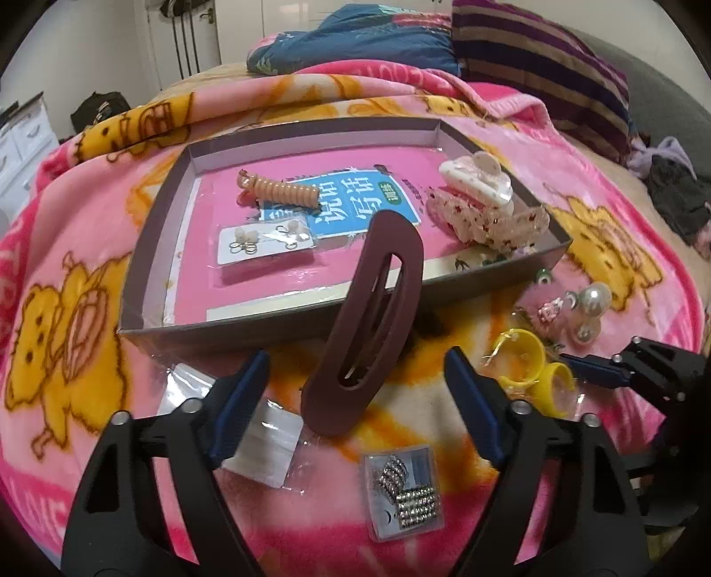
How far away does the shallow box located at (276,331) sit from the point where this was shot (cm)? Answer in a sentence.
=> It's roughly 12.7 centimetres from the lens.
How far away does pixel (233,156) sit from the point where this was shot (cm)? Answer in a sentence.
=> It's roughly 25.5 centimetres from the lens.
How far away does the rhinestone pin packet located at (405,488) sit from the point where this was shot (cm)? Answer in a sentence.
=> It's roughly 9.2 centimetres from the lens.
